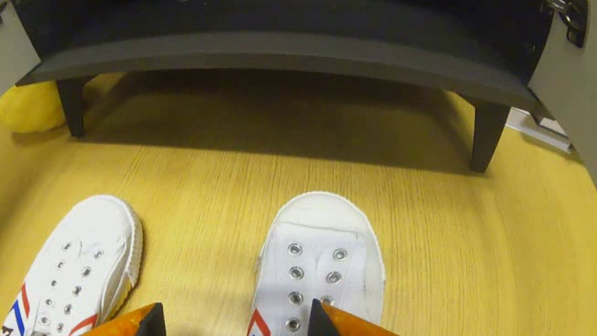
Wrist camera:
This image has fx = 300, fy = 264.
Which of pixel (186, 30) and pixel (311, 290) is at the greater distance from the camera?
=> Pixel (186, 30).
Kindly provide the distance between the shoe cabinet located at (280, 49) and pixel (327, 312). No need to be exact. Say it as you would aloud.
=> Eighteen centimetres.
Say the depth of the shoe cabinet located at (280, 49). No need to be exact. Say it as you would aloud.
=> Nineteen centimetres.
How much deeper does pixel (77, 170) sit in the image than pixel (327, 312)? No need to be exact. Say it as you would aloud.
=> Eleven centimetres.
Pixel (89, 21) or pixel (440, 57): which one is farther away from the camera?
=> Pixel (89, 21).
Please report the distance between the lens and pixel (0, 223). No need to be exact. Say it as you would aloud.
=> Eighteen centimetres.
